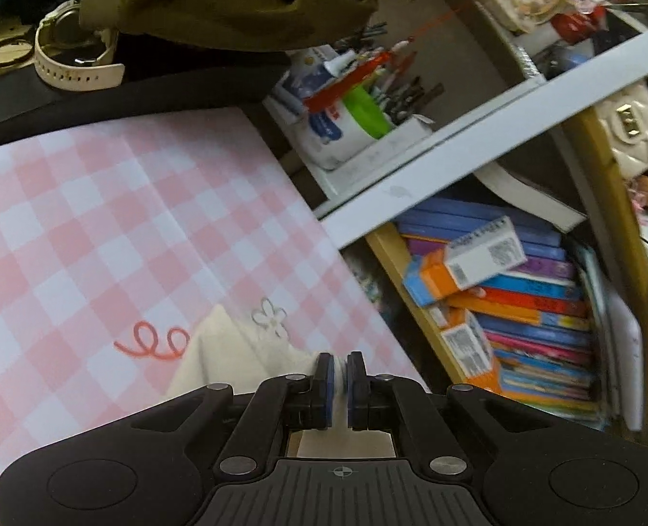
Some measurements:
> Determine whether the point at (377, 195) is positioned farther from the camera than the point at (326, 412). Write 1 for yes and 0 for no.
1
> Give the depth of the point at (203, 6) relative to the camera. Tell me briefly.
The depth at the point at (203, 6) is 18.2 centimeters.
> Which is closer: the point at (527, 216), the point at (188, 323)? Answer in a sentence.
Of the point at (188, 323) and the point at (527, 216), the one nearer the lens is the point at (188, 323).
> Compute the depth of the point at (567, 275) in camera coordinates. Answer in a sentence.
Judging by eye, the point at (567, 275) is 39.5 centimeters from the camera.
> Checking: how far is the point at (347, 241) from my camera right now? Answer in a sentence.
The range from the camera to the point at (347, 241) is 41.0 centimeters.
